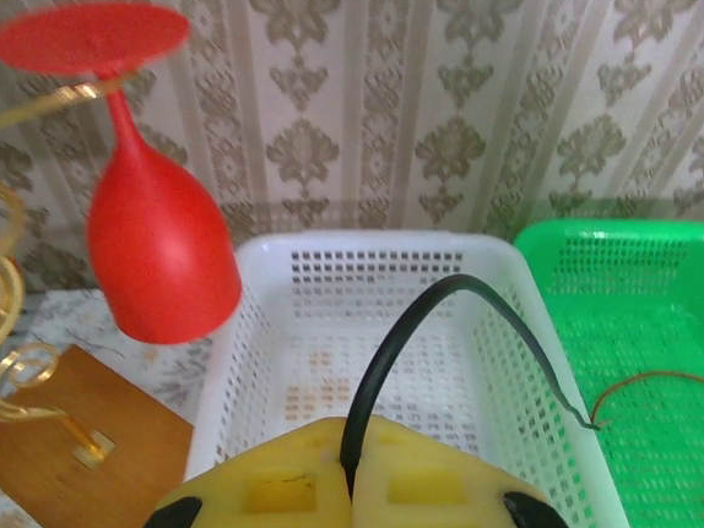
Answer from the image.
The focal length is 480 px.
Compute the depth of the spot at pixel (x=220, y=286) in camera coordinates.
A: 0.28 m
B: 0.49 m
A

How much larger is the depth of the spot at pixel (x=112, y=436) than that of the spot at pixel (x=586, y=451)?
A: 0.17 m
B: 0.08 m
B

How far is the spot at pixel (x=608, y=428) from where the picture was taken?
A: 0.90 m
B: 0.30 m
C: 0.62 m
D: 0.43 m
D

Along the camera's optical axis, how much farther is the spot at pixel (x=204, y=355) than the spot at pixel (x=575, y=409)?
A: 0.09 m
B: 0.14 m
B

